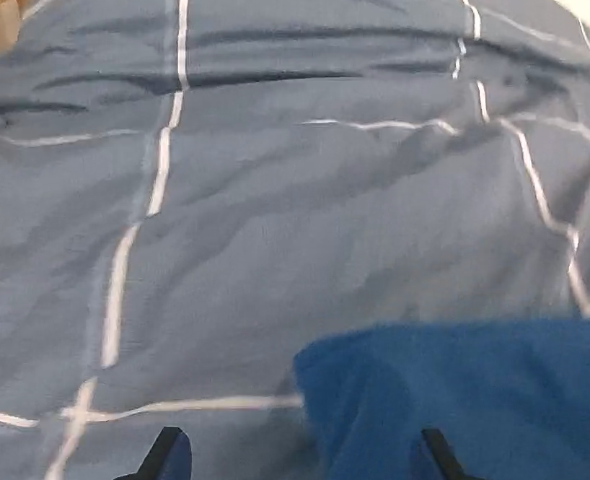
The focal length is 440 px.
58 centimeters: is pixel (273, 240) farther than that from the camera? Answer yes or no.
no
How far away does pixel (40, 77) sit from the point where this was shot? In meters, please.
approximately 0.430 meters
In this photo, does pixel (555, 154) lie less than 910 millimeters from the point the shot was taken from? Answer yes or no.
yes
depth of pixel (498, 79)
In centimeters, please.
approximately 50.3 centimeters
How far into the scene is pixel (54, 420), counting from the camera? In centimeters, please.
approximately 20.7 centimeters
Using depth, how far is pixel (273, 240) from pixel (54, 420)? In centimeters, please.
approximately 17.7 centimeters
